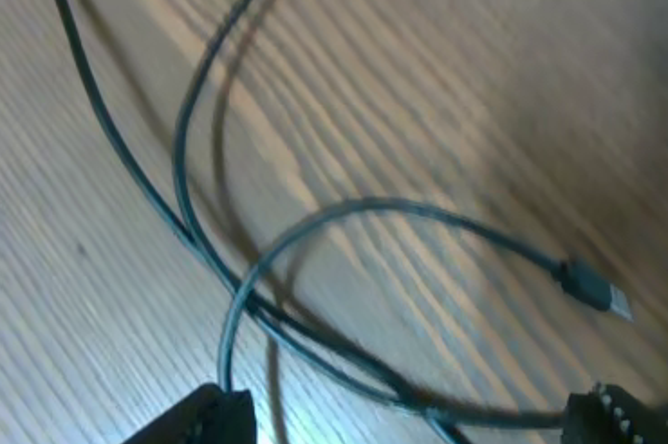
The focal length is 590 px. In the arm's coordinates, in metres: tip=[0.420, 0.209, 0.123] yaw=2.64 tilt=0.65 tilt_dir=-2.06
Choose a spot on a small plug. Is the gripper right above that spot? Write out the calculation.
Small plug: at (584, 284)
Spot straight below the gripper: (410, 366)
Error right in the image ≈ 0.066 m
Error up in the image ≈ 0.031 m
Image right, in the arm's axes = (cos(yaw), sin(yaw)) = (cos(2.64), sin(2.64)) = (-0.877, 0.481)
Image up, in the arm's axes = (-sin(yaw), cos(yaw)) = (-0.481, -0.877)
Move = error right · image right + error up · image up = 0.066 · (-0.877, 0.481) + 0.031 · (-0.481, -0.877) = (-0.073, 0.005) m
Goal = tip + move = (0.420, 0.209) + (-0.073, 0.005) = (0.347, 0.214) m
Distance to move = √((-0.073)² + 0.005²) = 0.073 m
Lined up (within 0.02 m)? 0.073 ≥ 0.02, so no
